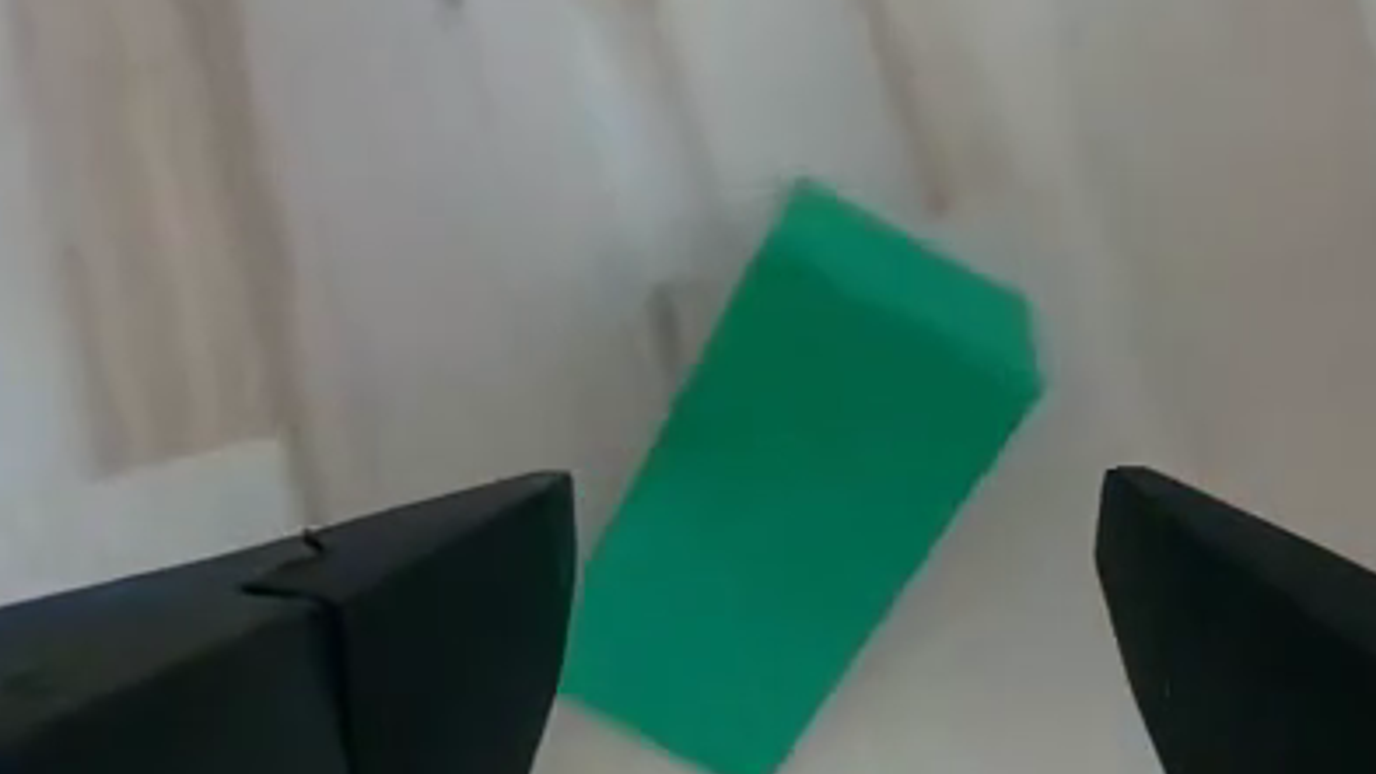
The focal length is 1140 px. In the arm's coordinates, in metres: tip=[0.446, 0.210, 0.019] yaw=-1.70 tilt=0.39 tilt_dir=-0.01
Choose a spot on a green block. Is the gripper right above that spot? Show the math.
Green block: at (859, 390)
Where the gripper would land: (840, 521)
Error right in the picture ≈ 0.001 m
Error up in the picture ≈ 0.013 m
Picture right, in the arm's axes = (cos(yaw), sin(yaw)) = (cos(-1.70), sin(-1.70)) = (-0.129, -0.992)
Picture up, in the arm's axes = (-sin(yaw), cos(yaw)) = (0.992, -0.129)
Move = error right × picture right + error up × picture up = 0.001 × (-0.129, -0.992) + 0.013 × (0.992, -0.129) = (0.013, -0.003) m
New position = tip + move = (0.446, 0.210) + (0.013, -0.003) = (0.459, 0.207) m
Distance to move = √(0.013² + (-0.003)²) = 0.013 m
Lined up (within 0.02 m)? 0.013 < 0.02, so yes
